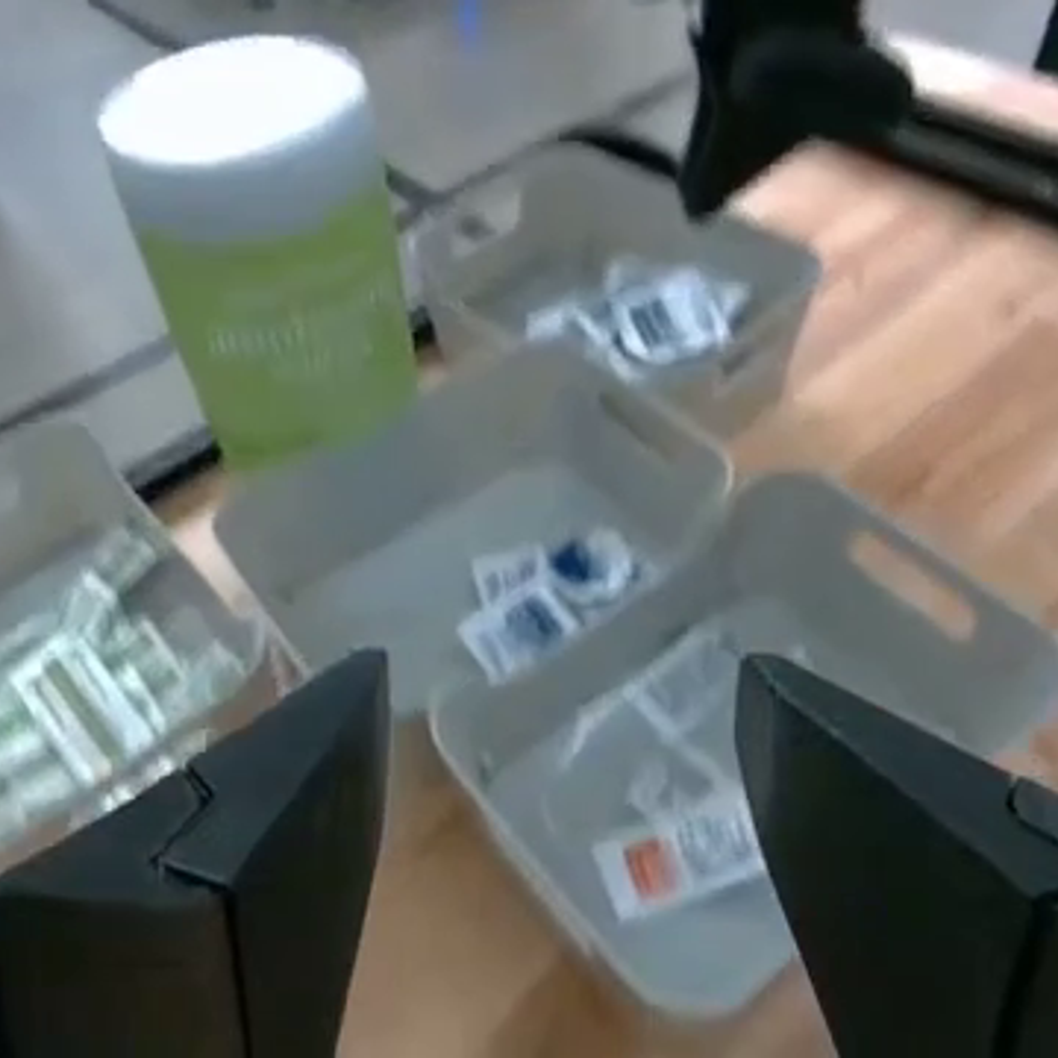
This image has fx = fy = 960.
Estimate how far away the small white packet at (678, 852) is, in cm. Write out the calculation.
True span ≈ 3.2 cm
Edge pixels: (665, 818), (697, 900)
Apparent span = √((697 - 665)² + (900 - 818)²) = 88 px
Depth = focal length · true span / apparent span = 960 · 3.2 / 88 = 34.9 cm
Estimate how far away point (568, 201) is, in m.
0.585
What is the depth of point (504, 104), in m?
2.615
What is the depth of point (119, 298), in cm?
220.1
